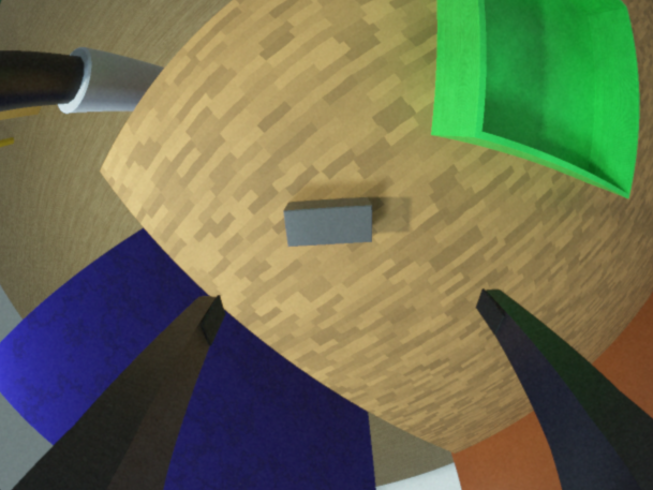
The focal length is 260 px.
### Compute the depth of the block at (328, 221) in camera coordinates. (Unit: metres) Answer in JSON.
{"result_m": 0.220}

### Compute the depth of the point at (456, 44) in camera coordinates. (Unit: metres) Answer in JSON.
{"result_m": 0.143}

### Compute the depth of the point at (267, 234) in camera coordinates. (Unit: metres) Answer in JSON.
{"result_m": 0.260}

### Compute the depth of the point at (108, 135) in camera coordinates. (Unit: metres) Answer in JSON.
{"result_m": 0.877}

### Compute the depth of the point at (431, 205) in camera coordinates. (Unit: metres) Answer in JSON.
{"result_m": 0.245}

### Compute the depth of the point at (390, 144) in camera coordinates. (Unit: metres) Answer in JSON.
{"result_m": 0.221}

